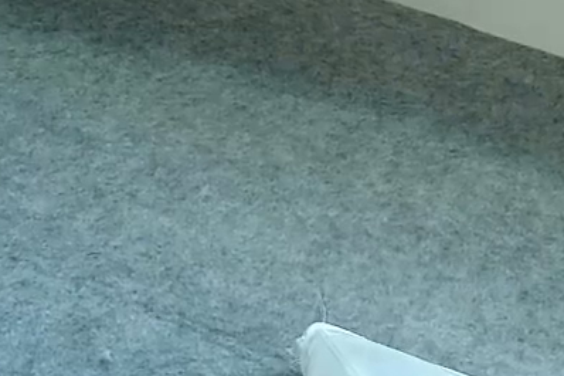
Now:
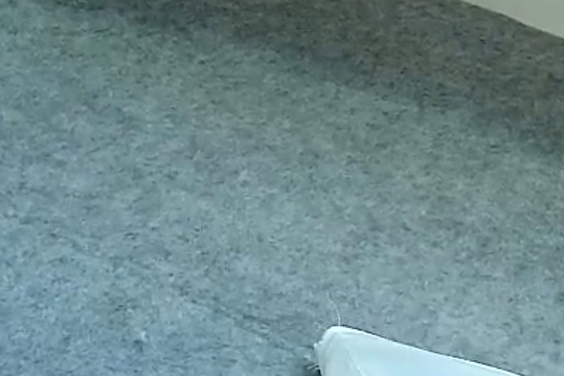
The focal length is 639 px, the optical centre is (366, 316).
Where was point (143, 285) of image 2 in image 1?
[107, 304]
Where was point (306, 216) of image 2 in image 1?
[269, 227]
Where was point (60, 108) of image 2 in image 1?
[17, 131]
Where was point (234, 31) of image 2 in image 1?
[191, 48]
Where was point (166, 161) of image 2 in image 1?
[127, 179]
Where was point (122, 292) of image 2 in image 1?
[86, 312]
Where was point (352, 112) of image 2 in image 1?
[311, 123]
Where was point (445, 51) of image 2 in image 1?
[403, 60]
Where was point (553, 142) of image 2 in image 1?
[510, 145]
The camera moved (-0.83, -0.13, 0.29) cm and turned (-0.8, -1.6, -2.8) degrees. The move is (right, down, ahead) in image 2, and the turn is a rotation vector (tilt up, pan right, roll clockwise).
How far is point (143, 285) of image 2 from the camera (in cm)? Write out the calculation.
In image 1: (107, 304)
Lens distortion: small
Corrected for the turn = (107, 304) rotated by (0.8, 1.6, 2.8) degrees = (129, 283)
Shift in x = 129 − 143 = -14 px
Pixels from centre = 129 − 366 = -237 px
Depth = (focal length × move right − pixels from centre × move ahead) / shift = (639 × (-0.83) − (-237) × 0.29) / (-14) = (-530.37 − (-68.73)) / (-14) = -461.64 / (-14) = 33.0 cm
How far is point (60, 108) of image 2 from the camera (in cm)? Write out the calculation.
In image 1: (17, 131)
Lens distortion: small
Corrected for the turn = (17, 131) rotated by (0.8, 1.6, 2.8) degrees = (48, 108)
Shift in x = 48 − 60 = -12 px
Pixels from centre = 48 − 366 = -318 px
Depth = (focal length × move right − pixels from centre × move ahead) / shift = (639 × (-0.83) − (-318) × 0.29) / (-12) = (-530.37 − (-92.22)) / (-12) = -438.15 / (-12) = 36.5 cm
